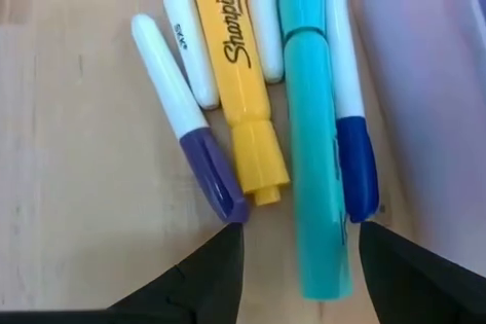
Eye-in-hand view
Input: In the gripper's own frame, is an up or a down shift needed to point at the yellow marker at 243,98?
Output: up
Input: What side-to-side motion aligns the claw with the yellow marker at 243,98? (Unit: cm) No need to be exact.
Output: 2 to the left
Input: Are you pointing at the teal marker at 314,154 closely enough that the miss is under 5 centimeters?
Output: Yes.
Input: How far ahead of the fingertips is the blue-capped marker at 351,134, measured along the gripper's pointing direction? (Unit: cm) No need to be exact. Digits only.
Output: 2
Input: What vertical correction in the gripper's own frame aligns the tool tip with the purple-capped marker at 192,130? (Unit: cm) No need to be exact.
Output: 3 up
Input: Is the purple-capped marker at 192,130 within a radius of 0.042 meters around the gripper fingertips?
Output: No.
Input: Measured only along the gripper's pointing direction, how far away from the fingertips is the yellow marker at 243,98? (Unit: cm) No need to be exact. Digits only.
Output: 2
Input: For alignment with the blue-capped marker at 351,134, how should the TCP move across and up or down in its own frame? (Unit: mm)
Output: 16 to the right, 31 up
